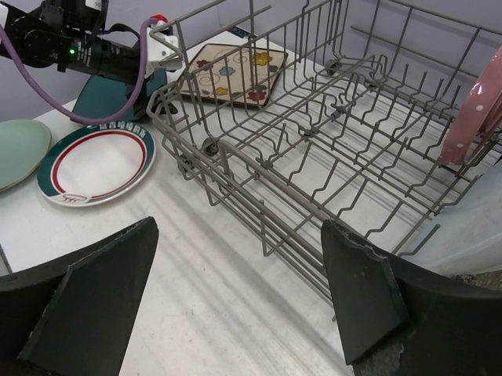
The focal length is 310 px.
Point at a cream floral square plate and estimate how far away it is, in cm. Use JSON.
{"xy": [222, 82], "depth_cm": 67.2}
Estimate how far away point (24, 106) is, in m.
0.647
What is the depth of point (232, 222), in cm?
46.2
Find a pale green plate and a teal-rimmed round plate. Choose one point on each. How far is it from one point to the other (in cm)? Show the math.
Pale green plate: pixel (25, 139), depth ≈ 58.9 cm
Teal-rimmed round plate: pixel (98, 162), depth ≈ 54.4 cm
Gap in the image plane ≈ 17.3 cm
Depth gap = 58.9 - 54.4 = 4.5 cm
Total distance = sqrt(gap in the image plane^2 + depth gap^2) = sqrt(17.3^2 + 4.5^2) = 17.9 cm
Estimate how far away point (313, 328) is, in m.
0.365
